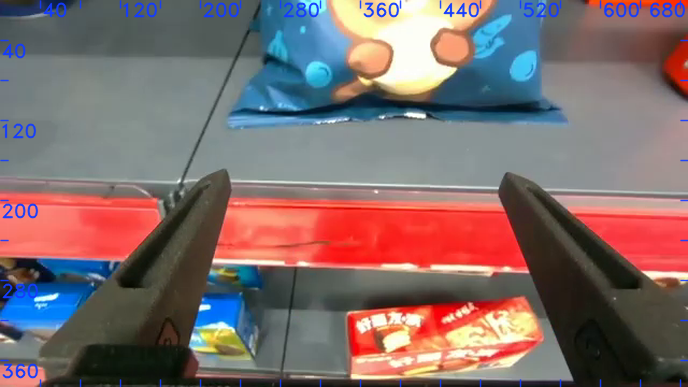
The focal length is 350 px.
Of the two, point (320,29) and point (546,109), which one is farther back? Point (546,109).
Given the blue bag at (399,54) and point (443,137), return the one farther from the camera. Point (443,137).
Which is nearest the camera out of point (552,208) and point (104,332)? Point (104,332).
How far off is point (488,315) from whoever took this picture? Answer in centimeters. Approx. 42.9 cm.
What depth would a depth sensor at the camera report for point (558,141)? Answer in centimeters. Approx. 20.1 cm.
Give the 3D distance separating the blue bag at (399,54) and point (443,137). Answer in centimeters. Approx. 5.7 cm.
